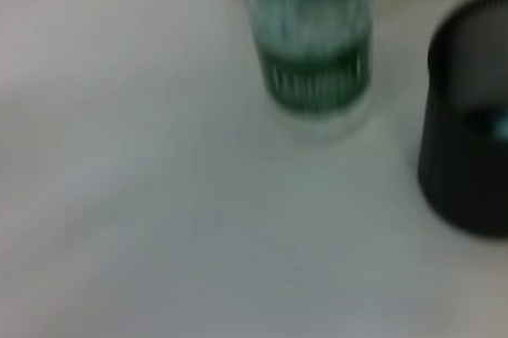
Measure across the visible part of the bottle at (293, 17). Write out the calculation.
True span ≈ 5.7 cm
Opposite edges: (250, 17), (372, 17)
Apparent span = 372 − 250 = 122 px
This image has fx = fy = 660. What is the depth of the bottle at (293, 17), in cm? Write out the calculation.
Distance from the camera = focal length × true span / apparent span = 660 × 5.7 / 122 = 30.8 cm
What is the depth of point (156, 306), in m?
0.333
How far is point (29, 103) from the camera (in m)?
0.404
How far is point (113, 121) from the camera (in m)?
0.391
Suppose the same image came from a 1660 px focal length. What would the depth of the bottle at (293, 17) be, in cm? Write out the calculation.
Distance from the camera = focal length × true span / apparent span = 1660 × 5.7 / 122 = 77.6 cm
